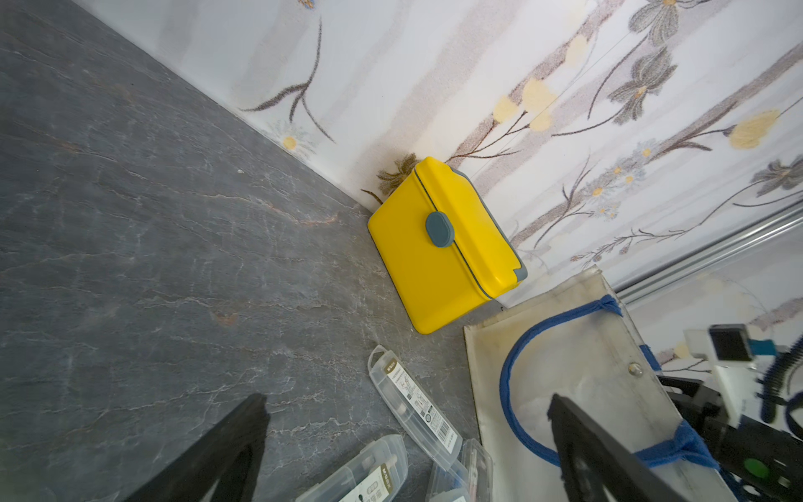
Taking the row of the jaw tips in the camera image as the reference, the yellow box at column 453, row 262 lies above it.
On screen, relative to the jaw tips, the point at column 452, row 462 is lower.
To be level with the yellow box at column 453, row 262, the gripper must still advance 25.9 cm.
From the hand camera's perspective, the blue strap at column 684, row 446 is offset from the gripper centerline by 16.2 cm down.
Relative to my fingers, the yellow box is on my right.
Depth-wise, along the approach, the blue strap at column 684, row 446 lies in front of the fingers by 7.9 cm.
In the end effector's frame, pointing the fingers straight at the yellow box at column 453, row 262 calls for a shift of 5.9 cm right and 9.5 cm down.
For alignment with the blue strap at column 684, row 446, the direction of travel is right.
